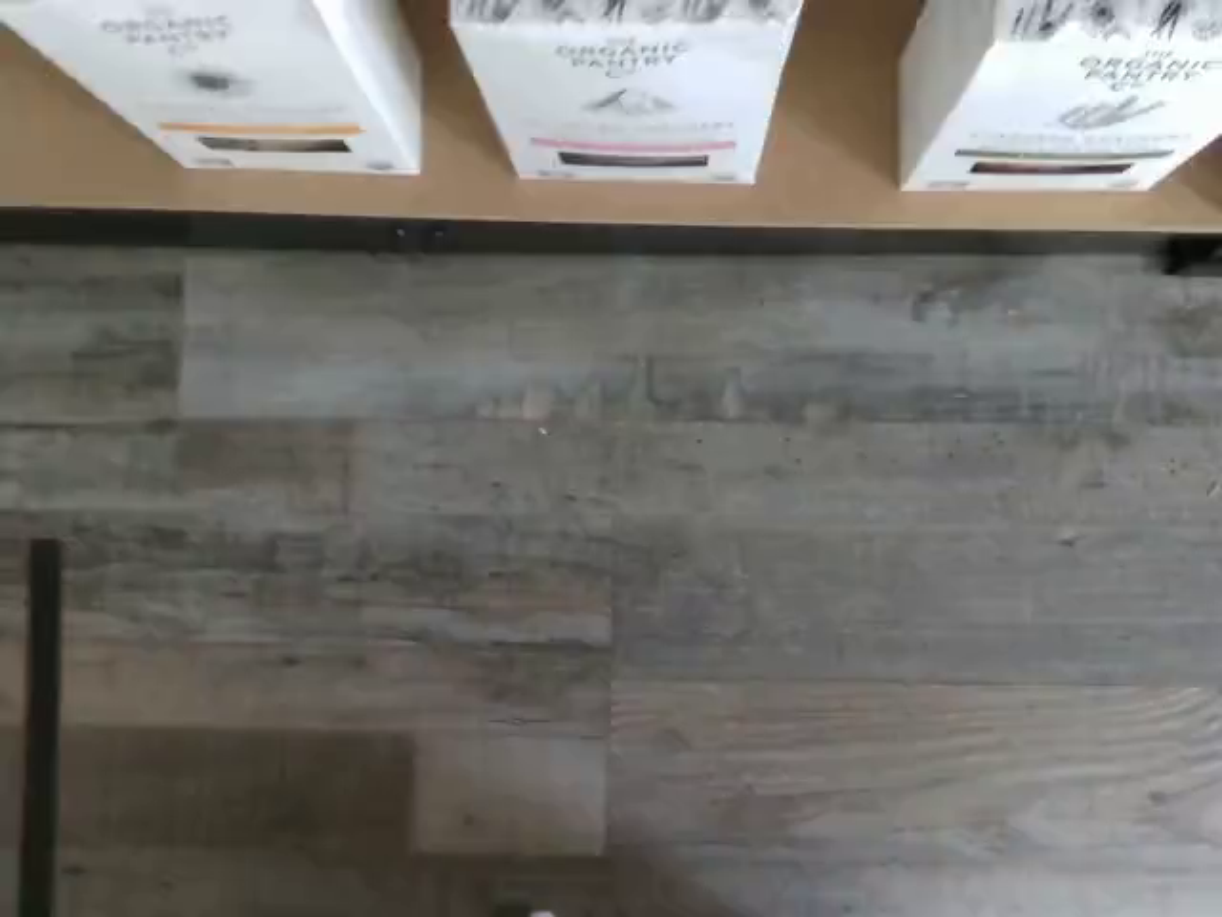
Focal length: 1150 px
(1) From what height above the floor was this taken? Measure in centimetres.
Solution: 64.1
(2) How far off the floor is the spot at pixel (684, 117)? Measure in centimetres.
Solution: 16.8
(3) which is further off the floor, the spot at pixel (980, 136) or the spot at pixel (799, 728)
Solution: spot at pixel (980, 136)
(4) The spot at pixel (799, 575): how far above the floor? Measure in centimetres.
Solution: 0.0
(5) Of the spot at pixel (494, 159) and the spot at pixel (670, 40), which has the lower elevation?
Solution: spot at pixel (494, 159)
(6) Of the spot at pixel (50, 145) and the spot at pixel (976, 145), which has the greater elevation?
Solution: spot at pixel (976, 145)
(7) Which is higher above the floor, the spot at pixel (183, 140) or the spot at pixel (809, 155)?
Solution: spot at pixel (183, 140)
